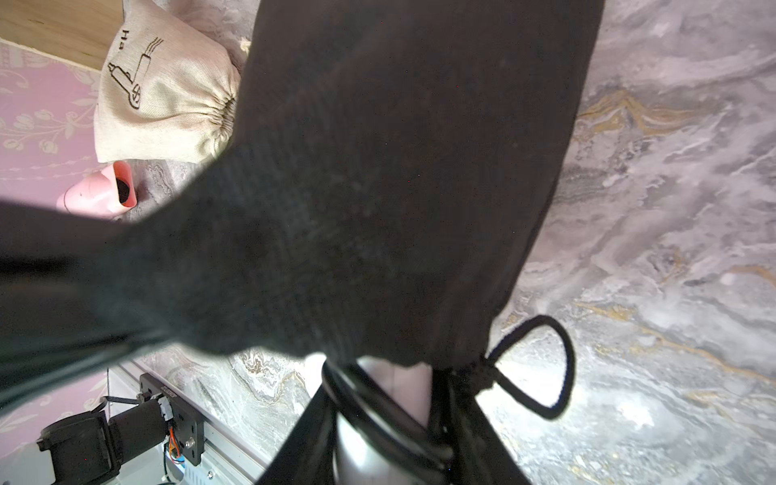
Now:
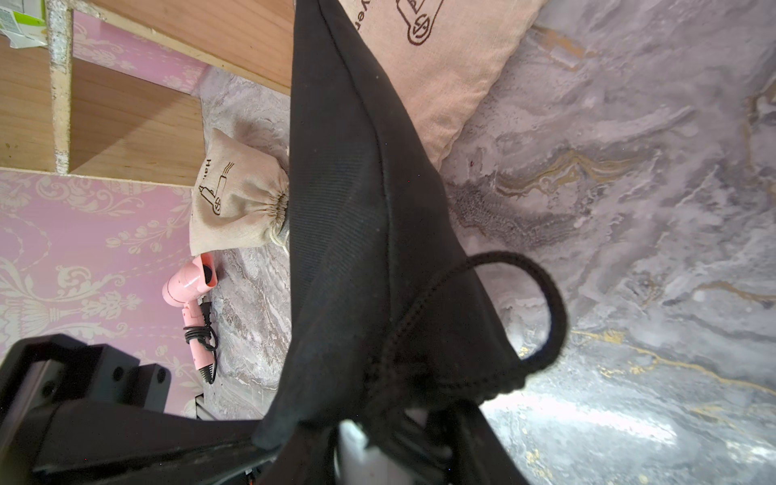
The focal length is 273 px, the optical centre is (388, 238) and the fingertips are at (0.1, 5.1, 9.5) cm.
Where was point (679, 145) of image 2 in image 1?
[757, 100]
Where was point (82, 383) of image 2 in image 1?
out of view
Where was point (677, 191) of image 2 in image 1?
[738, 156]
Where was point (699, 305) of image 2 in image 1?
[724, 288]
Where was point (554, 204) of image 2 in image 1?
[584, 155]
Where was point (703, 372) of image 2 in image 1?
[708, 358]
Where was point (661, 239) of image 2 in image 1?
[702, 211]
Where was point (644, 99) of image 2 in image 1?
[730, 34]
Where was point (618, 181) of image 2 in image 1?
[671, 136]
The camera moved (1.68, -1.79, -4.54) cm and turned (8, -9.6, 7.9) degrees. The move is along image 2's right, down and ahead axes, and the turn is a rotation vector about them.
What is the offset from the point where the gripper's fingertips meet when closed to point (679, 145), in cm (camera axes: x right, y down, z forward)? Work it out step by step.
Match in image 1: (757, 100)
Lens distortion: small
Corrected for the turn = (757, 100) rotated by (-8, 9.6, -7.9) degrees = (853, 53)
Disparity in x = 853 − 679 = 174 px
Pixels from centre = 853 − 388 = 465 px
Depth = (focal length × move right − pixels from centre × move ahead) ÷ disparity = (273 × 1.68 − 465 × (-4.54)) ÷ 174 = (458.64 − (-2111.1)) ÷ 174 = 2569.74 ÷ 174 = 14.8 cm
Right of the camera ≈ 15.9 cm
Down from the camera ≈ -4.7 cm
From the fingertips = (right, down, depth) − fingertips = (15.9, -4.7, 14.8) − (0.1, 5.1, 9.5) = (15.8, -9.8, 5.3) cm
Would the fingertips close on that exact spot? no
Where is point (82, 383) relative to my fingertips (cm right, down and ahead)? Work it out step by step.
Match in image 1: out of view, so can't triangulate
Depth ≈ 12.3 cm
Right of the camera ≈ -13.8 cm
Down from the camera ≈ 6.1 cm
From the fingertips = (right, down, depth) − fingertips = (-13.8, 6.1, 12.3) − (0.1, 5.1, 9.5) = (-13.9, 1.0, 2.8) cm
Would the fingertips close on that exact spot? no
